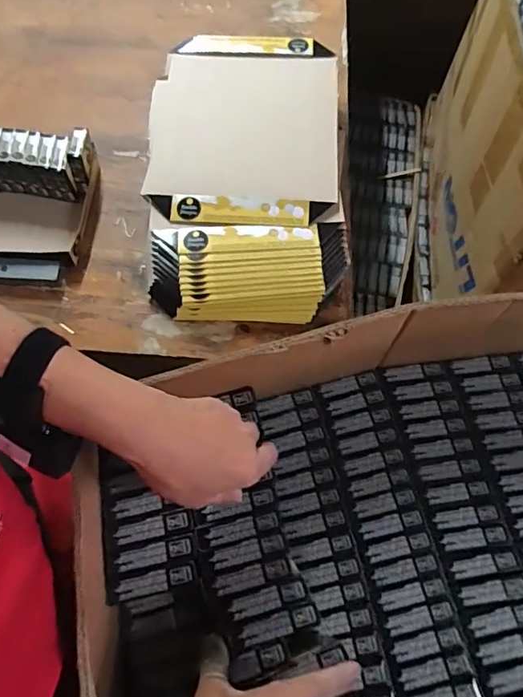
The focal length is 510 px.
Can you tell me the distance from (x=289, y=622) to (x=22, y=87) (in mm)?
850

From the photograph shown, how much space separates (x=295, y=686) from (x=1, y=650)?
205mm

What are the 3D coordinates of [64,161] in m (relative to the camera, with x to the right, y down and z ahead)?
(-0.261, -0.248, 0.641)

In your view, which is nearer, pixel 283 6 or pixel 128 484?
pixel 128 484

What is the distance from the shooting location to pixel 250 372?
0.47 meters

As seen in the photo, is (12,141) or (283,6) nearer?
(12,141)

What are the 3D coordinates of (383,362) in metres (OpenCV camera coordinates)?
(0.128, 0.012, 0.558)

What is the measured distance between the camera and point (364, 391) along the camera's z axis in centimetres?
55.9

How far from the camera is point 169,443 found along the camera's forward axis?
0.34 m

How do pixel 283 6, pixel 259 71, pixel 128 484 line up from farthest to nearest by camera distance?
pixel 283 6, pixel 259 71, pixel 128 484

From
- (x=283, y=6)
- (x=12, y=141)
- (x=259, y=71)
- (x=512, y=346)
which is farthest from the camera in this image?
(x=283, y=6)

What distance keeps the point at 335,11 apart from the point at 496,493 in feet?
2.72

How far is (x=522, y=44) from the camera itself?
0.62 metres

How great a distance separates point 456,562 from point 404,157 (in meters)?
0.91

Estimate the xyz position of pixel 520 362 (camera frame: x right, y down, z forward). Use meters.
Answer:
(0.277, 0.012, 0.574)

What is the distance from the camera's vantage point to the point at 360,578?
0.50 metres

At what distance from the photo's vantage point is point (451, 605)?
1.637ft

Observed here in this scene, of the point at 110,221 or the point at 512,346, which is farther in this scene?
the point at 110,221

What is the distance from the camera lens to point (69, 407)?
1.058 ft

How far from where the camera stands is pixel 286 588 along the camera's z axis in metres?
0.43

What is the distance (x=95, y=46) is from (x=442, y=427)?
0.82 metres

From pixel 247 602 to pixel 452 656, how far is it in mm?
197

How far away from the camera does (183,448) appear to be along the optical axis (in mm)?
347
